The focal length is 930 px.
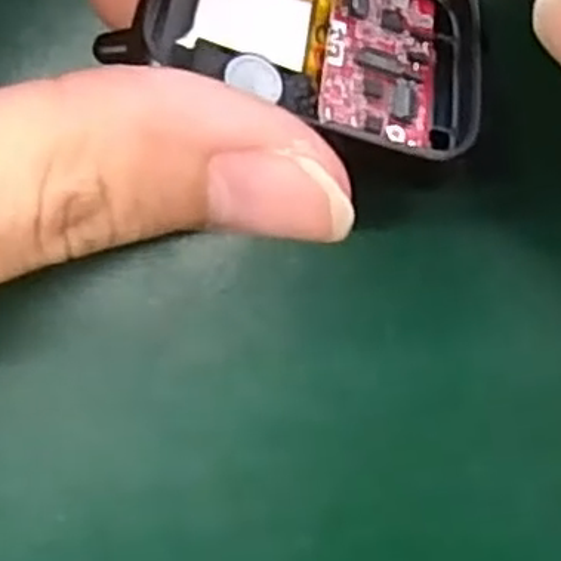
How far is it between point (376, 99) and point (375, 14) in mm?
15

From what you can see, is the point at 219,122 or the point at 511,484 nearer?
the point at 219,122

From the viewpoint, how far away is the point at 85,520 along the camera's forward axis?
0.460 feet

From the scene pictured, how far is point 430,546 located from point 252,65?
76 millimetres

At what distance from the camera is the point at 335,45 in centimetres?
11.6

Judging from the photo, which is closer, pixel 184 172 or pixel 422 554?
pixel 184 172

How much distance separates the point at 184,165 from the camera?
0.315ft

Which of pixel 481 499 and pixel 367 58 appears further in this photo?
pixel 481 499

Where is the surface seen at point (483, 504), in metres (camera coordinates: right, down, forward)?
(0.030, 0.033, 0.140)

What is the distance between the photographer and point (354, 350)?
138mm

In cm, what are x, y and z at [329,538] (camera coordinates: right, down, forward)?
(0.7, 3.7, 14.0)

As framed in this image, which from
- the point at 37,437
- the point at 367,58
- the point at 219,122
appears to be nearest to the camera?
the point at 219,122

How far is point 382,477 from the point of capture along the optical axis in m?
0.140

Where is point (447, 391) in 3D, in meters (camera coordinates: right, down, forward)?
(0.025, 0.016, 0.139)

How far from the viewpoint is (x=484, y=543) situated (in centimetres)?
14.0

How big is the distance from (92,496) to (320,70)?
0.232 feet

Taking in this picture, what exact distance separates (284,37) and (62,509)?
7.6 cm

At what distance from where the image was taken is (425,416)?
0.139m

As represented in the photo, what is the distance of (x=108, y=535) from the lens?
14.0cm

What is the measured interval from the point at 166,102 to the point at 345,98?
0.028 meters

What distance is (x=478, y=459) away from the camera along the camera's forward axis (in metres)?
0.140

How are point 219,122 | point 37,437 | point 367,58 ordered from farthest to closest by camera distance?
point 37,437
point 367,58
point 219,122
